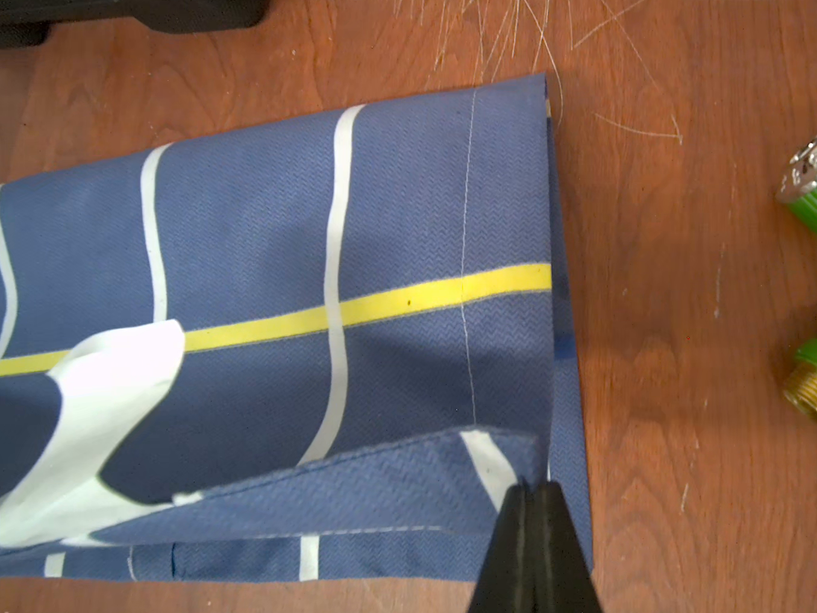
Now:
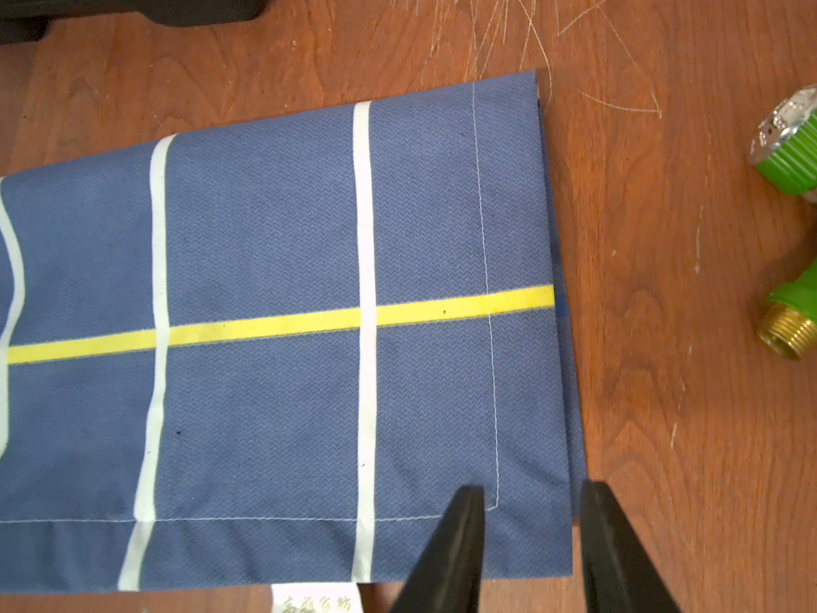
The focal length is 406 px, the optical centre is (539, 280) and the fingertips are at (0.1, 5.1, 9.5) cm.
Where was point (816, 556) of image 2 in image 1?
out of view
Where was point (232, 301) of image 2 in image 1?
[215, 305]
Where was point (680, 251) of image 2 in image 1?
[698, 293]
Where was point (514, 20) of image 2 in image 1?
[524, 32]
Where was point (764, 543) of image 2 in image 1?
out of view
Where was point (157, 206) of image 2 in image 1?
[148, 212]
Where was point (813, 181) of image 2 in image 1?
out of view
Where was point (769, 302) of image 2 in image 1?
[796, 360]
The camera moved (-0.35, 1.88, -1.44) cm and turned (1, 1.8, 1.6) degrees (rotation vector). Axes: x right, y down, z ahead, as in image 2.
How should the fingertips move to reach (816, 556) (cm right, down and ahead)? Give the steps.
Match in image 1: out of view, so can't triangulate
Depth ≈ 16.3 cm
Right of the camera ≈ 11.2 cm
Down from the camera ≈ 10.4 cm
From the fingertips = (right, down, depth) - fingertips = (11.2, 10.4, 16.3) - (0.1, 5.1, 9.5) = (11.1, 5.3, 6.8) cm
Between the fingers? no
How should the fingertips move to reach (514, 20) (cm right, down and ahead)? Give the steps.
Match in image 1: (524, 32)
Lens distortion: small, but non-square pixels can throw off triangulation
Depth ≈ 21.7 cm
Right of the camera ≈ -1.3 cm
Down from the camera ≈ -13.0 cm
From the fingertips = (right, down, depth) - fingertips = (-1.3, -13.0, 21.7) - (0.1, 5.1, 9.5) = (-1.4, -18.1, 12.2) cm
Between the fingers? no
